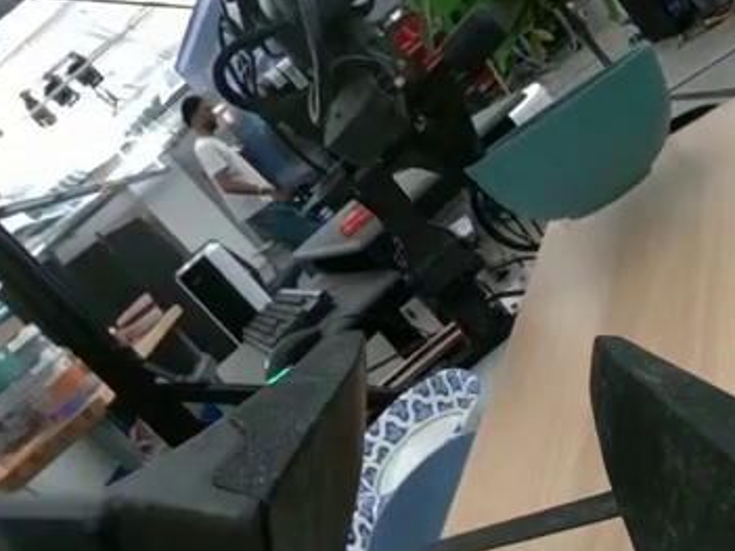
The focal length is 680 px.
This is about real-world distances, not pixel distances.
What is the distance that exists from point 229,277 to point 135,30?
10.890 ft

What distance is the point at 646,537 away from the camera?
0.09 m

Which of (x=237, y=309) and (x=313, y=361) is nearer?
(x=313, y=361)

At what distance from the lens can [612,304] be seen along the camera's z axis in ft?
1.38

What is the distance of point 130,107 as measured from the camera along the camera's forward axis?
482.0 centimetres

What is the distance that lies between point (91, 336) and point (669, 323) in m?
0.72

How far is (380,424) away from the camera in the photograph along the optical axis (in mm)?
830

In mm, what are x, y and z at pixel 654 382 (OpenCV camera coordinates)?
(36, 13, 84)

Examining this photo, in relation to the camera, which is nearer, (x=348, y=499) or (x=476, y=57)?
(x=348, y=499)

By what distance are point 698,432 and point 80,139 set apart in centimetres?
521.6

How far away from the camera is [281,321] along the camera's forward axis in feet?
4.73

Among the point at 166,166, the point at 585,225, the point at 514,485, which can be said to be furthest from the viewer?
the point at 166,166

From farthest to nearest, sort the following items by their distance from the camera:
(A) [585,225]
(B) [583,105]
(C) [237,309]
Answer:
(C) [237,309] > (A) [585,225] > (B) [583,105]

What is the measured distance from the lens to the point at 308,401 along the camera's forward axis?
0.272 ft

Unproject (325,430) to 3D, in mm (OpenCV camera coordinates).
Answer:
(-5, 18, 81)

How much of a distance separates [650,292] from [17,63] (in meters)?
5.13

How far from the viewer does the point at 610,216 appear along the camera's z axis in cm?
53.1

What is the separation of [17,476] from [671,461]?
2560mm

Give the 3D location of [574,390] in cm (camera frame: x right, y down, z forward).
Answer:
(11.7, 6.4, 37.6)

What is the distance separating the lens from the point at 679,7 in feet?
15.27

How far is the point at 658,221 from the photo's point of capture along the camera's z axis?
464 millimetres

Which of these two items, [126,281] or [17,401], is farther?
[126,281]
